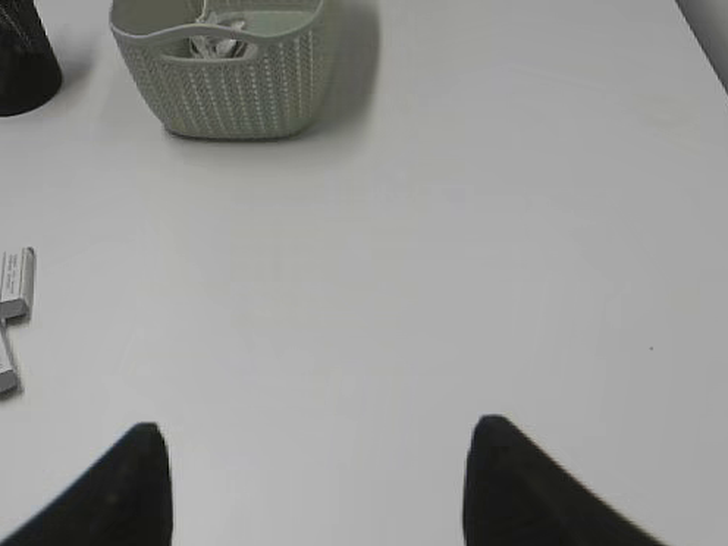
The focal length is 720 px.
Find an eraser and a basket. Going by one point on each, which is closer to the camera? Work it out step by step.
Eraser: pixel (16, 294), depth: about 44.1 cm
Basket: pixel (263, 94), depth: about 49.0 cm
Compare the depths: 44.1 < 49.0
Closer: eraser
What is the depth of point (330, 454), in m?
0.368
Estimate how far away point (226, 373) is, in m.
0.404
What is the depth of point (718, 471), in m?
0.348
